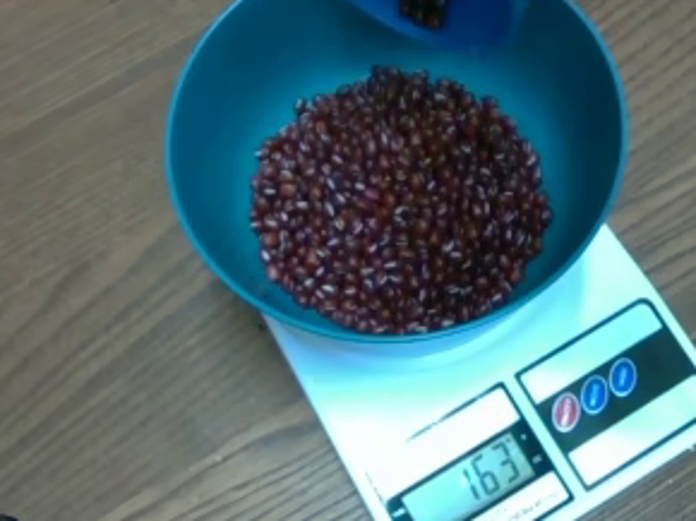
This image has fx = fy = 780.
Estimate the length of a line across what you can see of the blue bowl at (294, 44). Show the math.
True span ≈ 16.5 cm
Edges: (166, 140), (623, 176)
Span in pixels = √((623 − 166)² + (176 − 140)²) = 458 px
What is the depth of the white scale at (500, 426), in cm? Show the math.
True span ≈ 15.2 cm
Edges: (346, 466), (656, 292)
Span in pixels = √((656 − 346)² + (466 − 292)²) = 355 px
Depth = focal length × true span / span in pixels = 780 × 15.2 / 355 = 33.4 cm
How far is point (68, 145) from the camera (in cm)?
40.7
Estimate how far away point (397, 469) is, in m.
0.320
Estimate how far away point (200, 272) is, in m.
0.376
